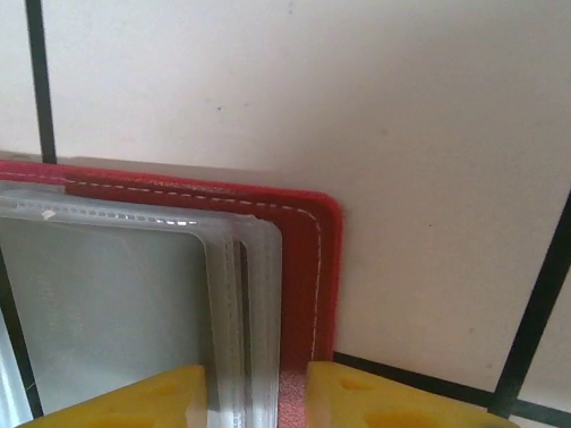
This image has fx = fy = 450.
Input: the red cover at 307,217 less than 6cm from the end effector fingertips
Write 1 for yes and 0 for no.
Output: 1
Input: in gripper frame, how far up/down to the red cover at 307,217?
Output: up: 3.7cm
